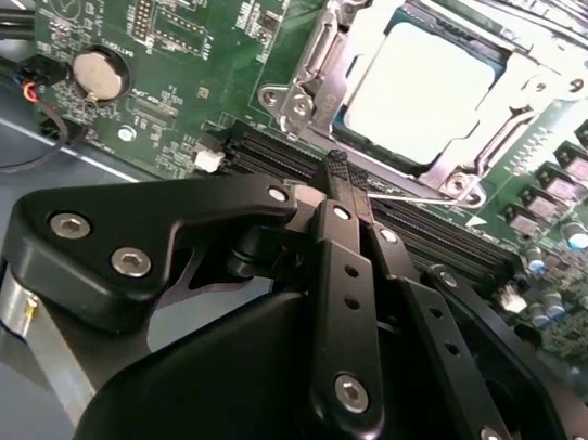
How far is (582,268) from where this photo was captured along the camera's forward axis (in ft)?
0.625

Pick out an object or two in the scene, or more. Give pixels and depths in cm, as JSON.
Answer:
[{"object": "cpu", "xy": [424, 89], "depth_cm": 14.8}, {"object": "board", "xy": [177, 42], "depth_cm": 16.3}]

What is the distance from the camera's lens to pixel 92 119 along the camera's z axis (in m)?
0.192

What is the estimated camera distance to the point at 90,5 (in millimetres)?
161

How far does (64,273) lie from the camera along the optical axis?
67mm

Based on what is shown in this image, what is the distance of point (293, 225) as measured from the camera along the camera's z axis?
11.3 cm

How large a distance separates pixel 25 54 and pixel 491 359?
22.0 cm

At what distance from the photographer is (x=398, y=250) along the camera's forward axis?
0.119 metres

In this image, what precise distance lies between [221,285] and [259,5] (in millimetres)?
101

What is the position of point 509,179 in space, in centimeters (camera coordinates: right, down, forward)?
(8.7, -1.6, 17.1)

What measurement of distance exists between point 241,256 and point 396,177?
0.094 meters

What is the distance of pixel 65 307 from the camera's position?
2.75 inches

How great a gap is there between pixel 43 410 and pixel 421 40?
0.162 meters

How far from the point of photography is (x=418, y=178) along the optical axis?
172mm

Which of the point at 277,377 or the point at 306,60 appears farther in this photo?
the point at 306,60

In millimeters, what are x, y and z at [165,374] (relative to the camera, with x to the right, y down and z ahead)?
(-18, 22, 61)

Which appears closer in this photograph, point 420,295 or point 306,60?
point 420,295

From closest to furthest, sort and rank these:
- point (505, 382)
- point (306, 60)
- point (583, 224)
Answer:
point (505, 382) < point (306, 60) < point (583, 224)
